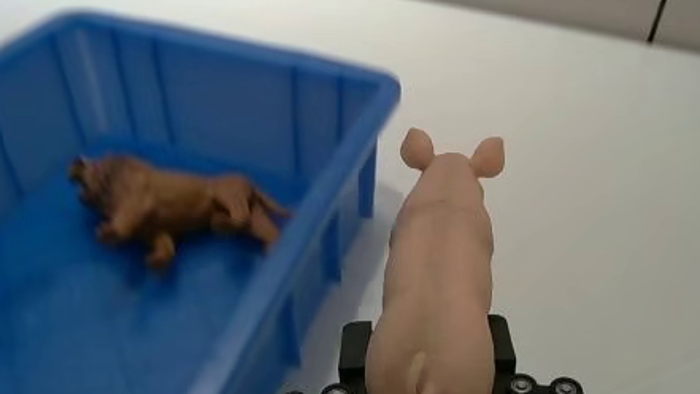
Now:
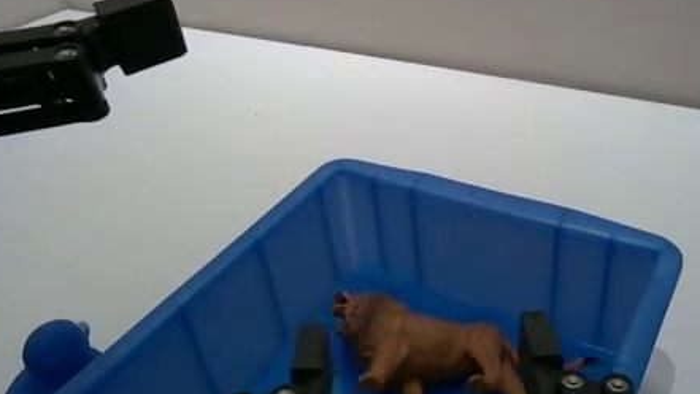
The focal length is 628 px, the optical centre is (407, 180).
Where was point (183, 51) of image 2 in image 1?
out of view
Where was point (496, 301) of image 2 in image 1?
[245, 151]
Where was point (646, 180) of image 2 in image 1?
[397, 60]
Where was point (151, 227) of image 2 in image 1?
out of view
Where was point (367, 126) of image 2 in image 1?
[126, 9]
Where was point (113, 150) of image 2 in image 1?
out of view
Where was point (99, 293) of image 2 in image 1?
out of view
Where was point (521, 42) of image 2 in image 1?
out of view
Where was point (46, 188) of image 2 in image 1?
out of view
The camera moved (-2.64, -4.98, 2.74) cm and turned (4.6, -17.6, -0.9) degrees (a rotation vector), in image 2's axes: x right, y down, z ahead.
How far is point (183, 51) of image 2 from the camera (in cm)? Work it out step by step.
Match in image 1: out of view, so can't triangulate
Depth by eye ≈ 17.1 cm
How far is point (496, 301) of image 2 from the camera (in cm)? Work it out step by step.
Match in image 1: (245, 151)
Lens distortion: small
Corrected for the turn = (245, 151) rotated by (-4.6, 17.6, 0.9) degrees = (442, 201)
Disparity in y = 201 − 301 = -100 px
Pixels from centre = 201 − 180 = 21 px
Depth = (focal length × move down − pixels from centre × move ahead) ÷ disparity = (628 × (-4.98) − 21 × 2.74) ÷ (-100) = (-3127.44 − 57.54) ÷ (-100) = -3184.98 ÷ (-100) = 31.8 cm
